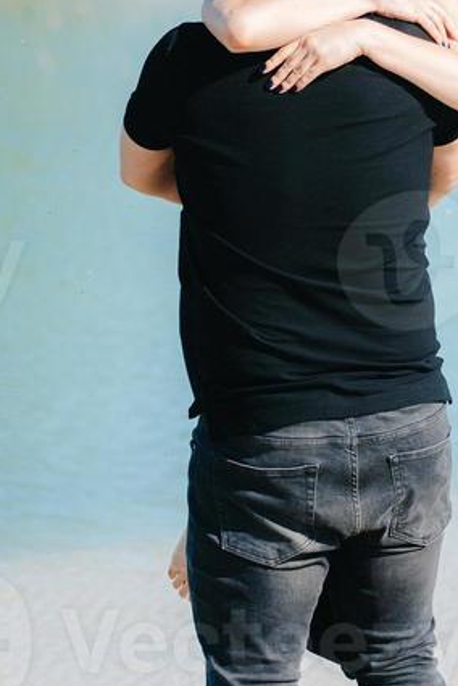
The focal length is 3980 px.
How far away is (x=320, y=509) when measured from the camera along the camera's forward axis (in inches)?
177

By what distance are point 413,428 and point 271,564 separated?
0.76ft

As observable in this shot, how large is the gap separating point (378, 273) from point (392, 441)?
193 mm

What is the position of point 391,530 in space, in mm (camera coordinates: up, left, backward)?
(-216, -187, -4588)

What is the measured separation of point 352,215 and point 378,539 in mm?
381

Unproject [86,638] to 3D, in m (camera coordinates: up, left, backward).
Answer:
(-0.58, 0.28, -7.78)

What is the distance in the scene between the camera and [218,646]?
15.1 ft

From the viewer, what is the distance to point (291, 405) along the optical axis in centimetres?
448

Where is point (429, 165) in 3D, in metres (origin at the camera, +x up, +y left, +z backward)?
(0.21, -0.24, -4.70)

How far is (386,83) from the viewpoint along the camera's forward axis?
4514 millimetres

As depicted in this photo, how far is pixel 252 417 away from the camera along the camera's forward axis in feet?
14.7

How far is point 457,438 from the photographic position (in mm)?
10523

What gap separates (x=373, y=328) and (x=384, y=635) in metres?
0.40

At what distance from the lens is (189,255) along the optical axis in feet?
15.3

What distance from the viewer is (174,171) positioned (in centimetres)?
465

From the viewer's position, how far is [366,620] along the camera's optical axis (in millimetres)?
4727
